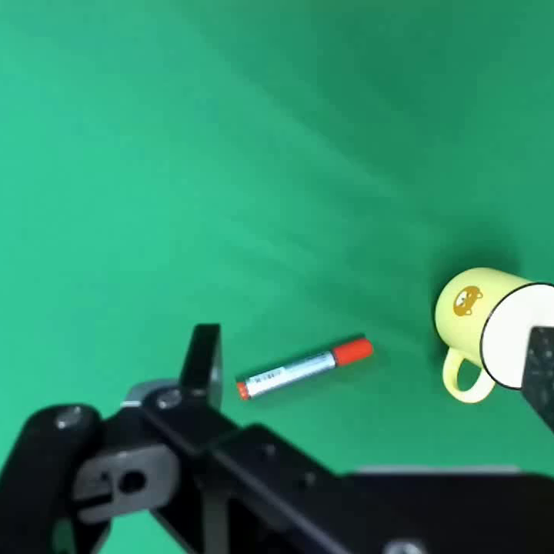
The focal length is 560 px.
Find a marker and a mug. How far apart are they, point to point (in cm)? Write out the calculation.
Marker: at (355, 351), depth ≈ 51.2 cm
Mug: at (492, 305), depth ≈ 46.6 cm
Gap in the image plane ≈ 11.5 cm
Depth gap = 51.2 − 46.6 = 4.6 cm
Distance = √(gap in the image plane² + depth gap²) = √(11.5² + 4.6²) = 12.4 cm
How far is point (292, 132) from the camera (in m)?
0.46
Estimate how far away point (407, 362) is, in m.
0.55
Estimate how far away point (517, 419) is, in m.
0.60
